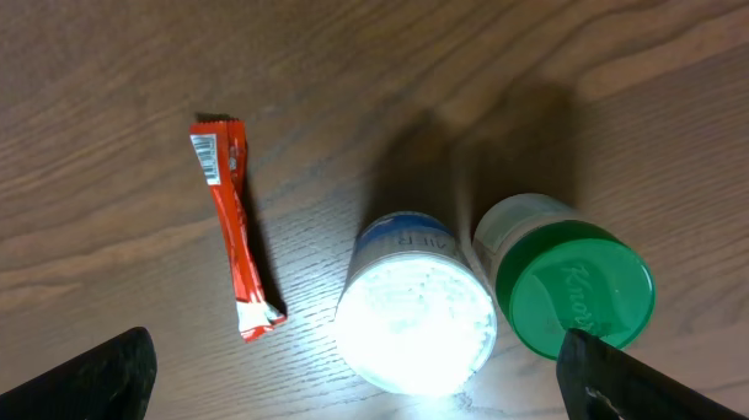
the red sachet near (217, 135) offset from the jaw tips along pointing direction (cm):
17.5
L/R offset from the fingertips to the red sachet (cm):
left by 8.5
